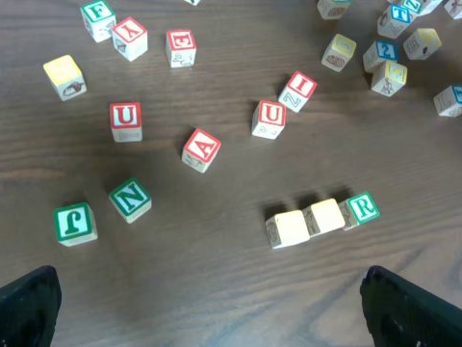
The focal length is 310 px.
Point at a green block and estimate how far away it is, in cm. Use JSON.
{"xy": [130, 197], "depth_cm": 28.9}
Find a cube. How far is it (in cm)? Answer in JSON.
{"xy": [74, 218], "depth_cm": 27.3}
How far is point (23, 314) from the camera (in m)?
0.078
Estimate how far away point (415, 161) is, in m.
0.396
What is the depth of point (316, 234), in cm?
31.2
